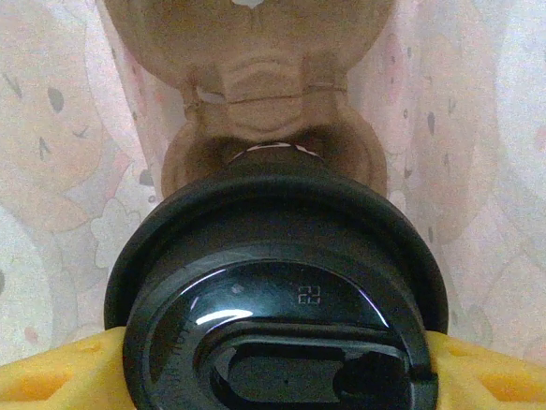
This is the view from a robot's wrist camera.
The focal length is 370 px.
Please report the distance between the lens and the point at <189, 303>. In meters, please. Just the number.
0.075
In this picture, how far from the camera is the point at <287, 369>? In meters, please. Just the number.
0.077
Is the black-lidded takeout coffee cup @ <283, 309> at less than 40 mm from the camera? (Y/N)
N
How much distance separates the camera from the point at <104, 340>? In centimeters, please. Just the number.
8.3
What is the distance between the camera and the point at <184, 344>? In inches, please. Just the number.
3.0
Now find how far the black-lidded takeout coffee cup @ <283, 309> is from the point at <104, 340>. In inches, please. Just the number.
1.7
